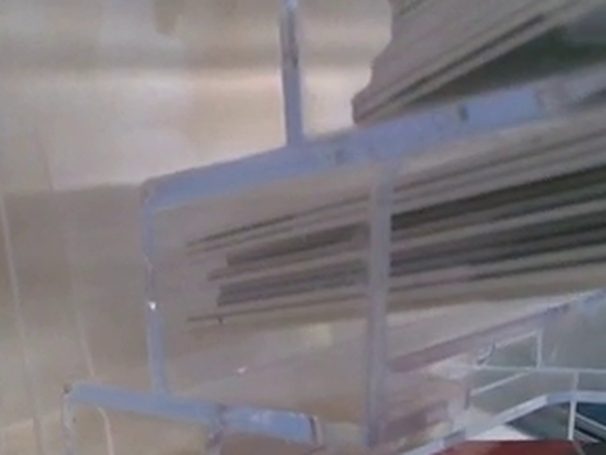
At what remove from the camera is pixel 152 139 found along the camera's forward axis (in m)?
0.130

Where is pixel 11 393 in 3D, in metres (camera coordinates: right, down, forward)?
(-0.043, 0.024, 0.117)

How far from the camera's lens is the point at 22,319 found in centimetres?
11.8

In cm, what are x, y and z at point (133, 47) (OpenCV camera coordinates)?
(-2.6, -2.8, 12.7)

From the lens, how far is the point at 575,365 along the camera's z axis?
14.5cm

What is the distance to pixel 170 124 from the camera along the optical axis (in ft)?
0.434

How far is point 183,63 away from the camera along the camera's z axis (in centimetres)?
13.3

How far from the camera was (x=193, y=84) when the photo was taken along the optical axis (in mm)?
135

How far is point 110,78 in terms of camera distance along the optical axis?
0.408 feet

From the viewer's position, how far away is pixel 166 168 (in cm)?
13.3

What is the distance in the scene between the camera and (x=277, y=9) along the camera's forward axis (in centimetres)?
14.4
